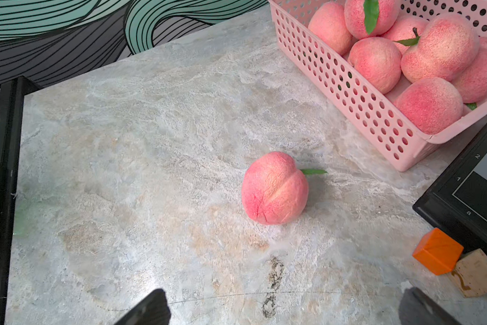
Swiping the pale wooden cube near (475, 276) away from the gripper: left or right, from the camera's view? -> Right
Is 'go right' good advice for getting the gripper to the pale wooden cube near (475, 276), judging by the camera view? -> Yes
